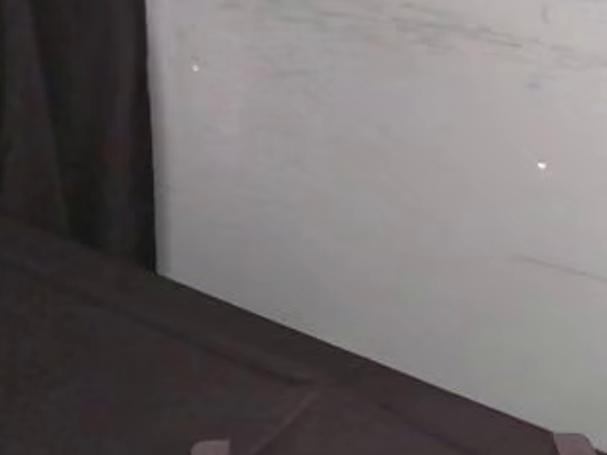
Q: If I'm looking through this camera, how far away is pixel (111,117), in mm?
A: ~854 millimetres
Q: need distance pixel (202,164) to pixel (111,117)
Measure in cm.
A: ~11.5 centimetres
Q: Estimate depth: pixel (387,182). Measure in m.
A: ~0.759 metres
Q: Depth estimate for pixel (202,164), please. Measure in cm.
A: ~90.5 centimetres
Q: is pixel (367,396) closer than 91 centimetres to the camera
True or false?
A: true
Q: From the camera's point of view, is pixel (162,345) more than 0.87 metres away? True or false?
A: false
